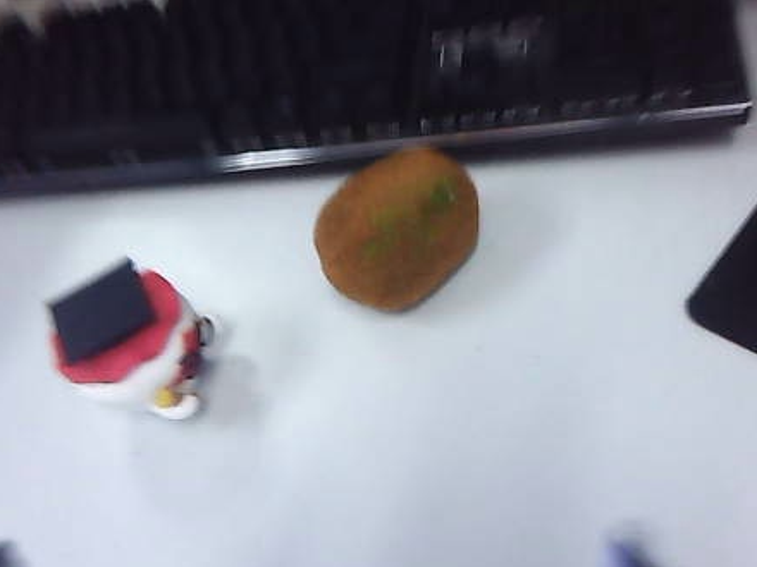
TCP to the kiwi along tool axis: 19 centimetres.
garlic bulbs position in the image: No garlic bulbs visible.
